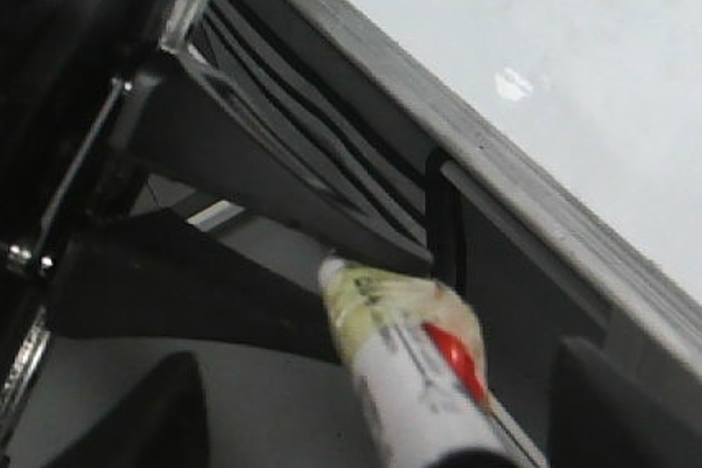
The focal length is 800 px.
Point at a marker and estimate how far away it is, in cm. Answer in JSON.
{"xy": [407, 336], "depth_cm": 13.4}
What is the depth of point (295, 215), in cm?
16.4
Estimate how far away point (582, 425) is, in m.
0.10
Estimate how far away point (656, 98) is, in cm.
28.4
